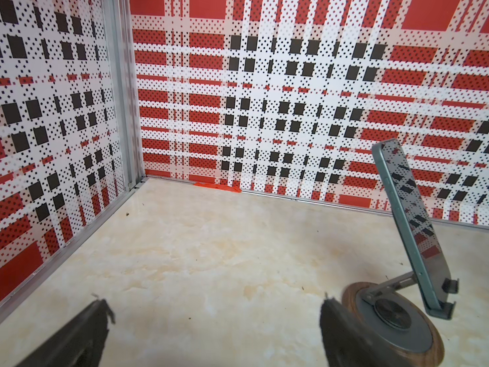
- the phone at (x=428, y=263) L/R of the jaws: Right.
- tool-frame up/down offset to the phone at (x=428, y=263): 6.0 centimetres down.
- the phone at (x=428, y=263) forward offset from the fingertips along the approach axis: 8.6 centimetres.
